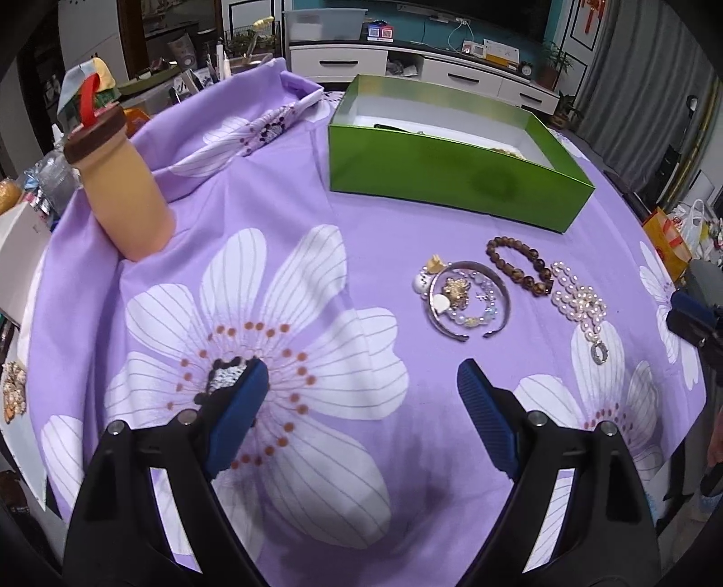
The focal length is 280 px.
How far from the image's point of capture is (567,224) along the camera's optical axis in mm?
245

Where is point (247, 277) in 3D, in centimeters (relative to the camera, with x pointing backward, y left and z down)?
(-20.1, 8.7, -0.7)

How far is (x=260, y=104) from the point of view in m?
0.312

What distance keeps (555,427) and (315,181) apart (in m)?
0.264

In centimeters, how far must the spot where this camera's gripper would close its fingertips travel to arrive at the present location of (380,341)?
5.2

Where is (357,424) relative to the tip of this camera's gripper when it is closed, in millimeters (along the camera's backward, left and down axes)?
(-20, 2, 47)

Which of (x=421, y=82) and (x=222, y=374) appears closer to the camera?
(x=222, y=374)

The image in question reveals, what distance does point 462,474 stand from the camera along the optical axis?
134 mm

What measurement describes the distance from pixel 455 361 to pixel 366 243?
0.381ft

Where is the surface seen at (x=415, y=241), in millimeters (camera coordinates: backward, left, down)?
(-230, -45, -38)

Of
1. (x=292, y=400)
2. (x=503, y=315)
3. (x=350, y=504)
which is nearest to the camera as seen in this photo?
(x=350, y=504)

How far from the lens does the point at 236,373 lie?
159 millimetres

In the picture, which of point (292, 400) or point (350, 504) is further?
point (292, 400)

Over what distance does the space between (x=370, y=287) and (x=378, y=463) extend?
122mm

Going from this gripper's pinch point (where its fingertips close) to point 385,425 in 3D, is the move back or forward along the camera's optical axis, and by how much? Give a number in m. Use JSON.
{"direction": "forward", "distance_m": 0.021}

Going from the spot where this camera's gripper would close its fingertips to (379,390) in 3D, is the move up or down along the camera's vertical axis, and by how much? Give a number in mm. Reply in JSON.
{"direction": "down", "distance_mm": 30}

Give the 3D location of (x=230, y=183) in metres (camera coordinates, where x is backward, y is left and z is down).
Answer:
(-0.230, 0.124, -0.098)

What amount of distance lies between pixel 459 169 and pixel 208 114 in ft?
0.914

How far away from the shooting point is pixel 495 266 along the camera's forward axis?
22.4 centimetres

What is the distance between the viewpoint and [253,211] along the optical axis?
223mm

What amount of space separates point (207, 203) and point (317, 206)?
0.103 metres

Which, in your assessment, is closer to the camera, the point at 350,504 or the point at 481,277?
the point at 350,504

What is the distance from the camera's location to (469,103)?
0.319 m

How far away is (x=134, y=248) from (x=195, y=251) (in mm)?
68

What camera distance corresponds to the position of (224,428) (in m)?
0.071

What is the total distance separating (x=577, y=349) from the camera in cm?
18.3

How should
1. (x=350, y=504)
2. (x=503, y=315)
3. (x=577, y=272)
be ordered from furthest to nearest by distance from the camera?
1. (x=577, y=272)
2. (x=503, y=315)
3. (x=350, y=504)
